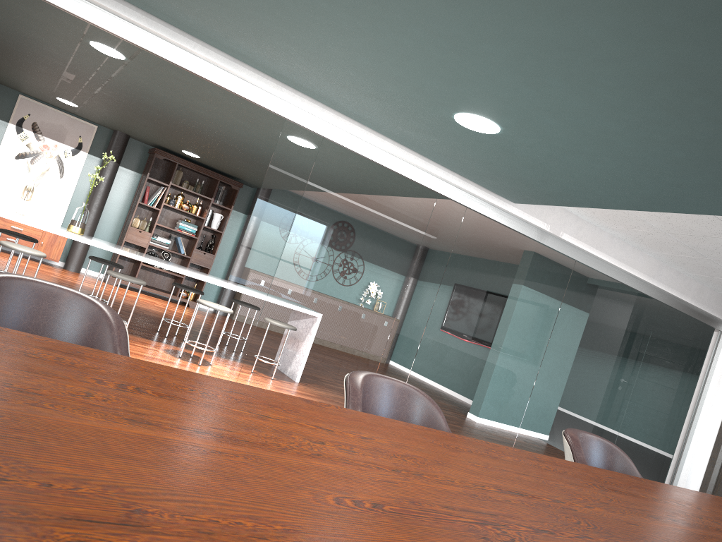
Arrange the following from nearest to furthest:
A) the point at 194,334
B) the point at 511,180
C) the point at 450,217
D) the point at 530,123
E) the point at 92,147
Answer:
the point at 530,123
the point at 511,180
the point at 450,217
the point at 194,334
the point at 92,147

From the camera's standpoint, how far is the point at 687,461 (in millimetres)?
6414

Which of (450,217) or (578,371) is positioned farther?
(578,371)

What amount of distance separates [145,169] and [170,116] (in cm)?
304

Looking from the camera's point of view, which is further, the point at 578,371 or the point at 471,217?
the point at 578,371

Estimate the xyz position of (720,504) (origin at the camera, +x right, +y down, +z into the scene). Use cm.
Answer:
(133, 86, 230)

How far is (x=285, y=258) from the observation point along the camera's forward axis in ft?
13.1

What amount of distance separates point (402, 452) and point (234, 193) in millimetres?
8409

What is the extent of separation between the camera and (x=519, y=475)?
1.54 meters

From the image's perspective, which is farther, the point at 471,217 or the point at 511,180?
the point at 471,217

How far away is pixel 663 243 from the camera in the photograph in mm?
5002

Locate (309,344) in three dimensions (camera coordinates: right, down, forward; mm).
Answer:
(-341, 487, 4173)

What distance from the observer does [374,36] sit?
8.55 ft

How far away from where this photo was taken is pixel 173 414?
104cm

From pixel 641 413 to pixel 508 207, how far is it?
9.02 ft

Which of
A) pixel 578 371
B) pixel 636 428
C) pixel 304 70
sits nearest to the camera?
pixel 304 70

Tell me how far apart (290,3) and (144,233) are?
22.1 feet

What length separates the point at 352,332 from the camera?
4323mm

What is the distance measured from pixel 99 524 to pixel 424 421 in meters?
1.62

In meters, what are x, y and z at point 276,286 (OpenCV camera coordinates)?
(-0.54, 0.10, 4.00)

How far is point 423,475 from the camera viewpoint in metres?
1.21

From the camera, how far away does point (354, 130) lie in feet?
13.2

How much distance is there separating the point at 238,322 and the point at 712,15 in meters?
2.99
